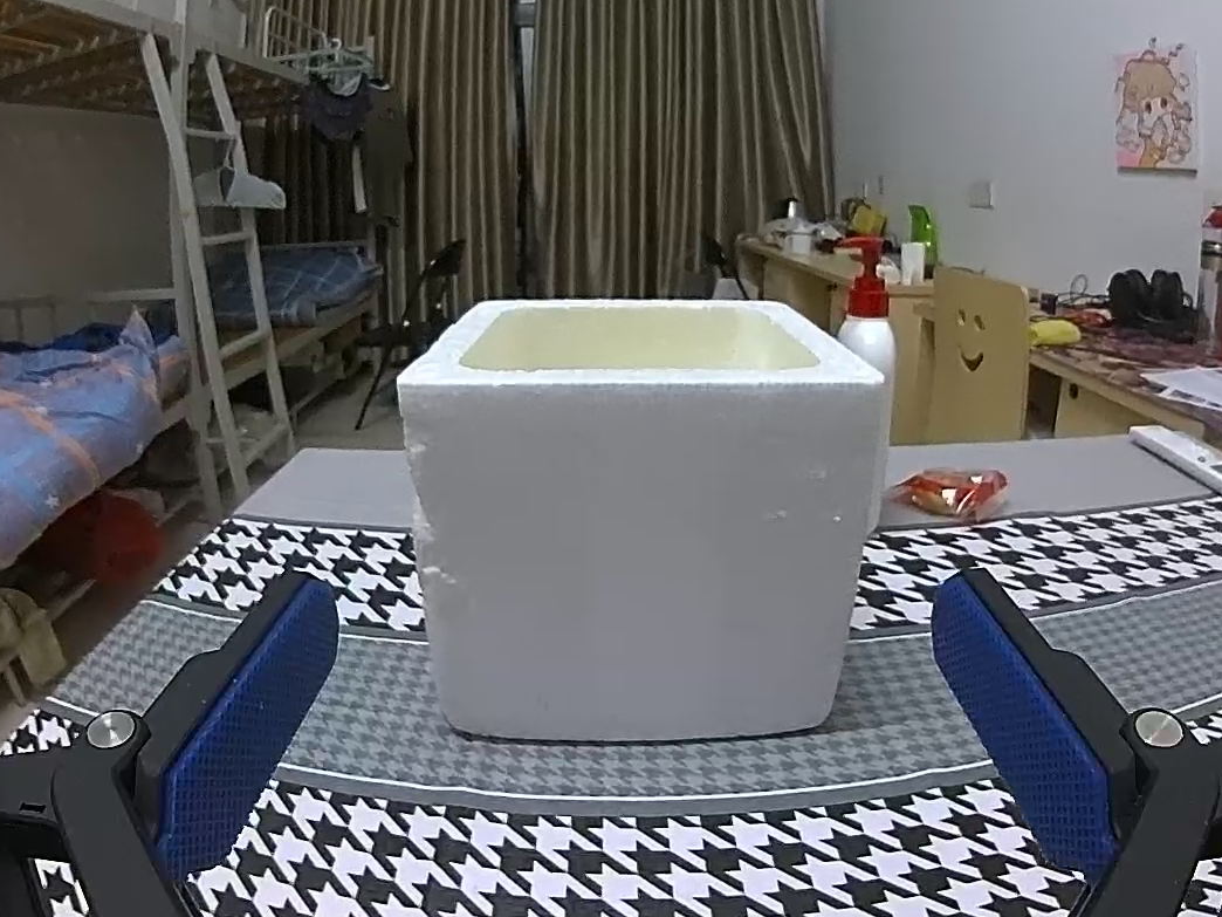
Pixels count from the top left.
Between the bunk bed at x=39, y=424 and the checked tablecloth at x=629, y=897, the one that lies farther from the camera is the bunk bed.
Measured across, the white foam box comes to 170 mm.
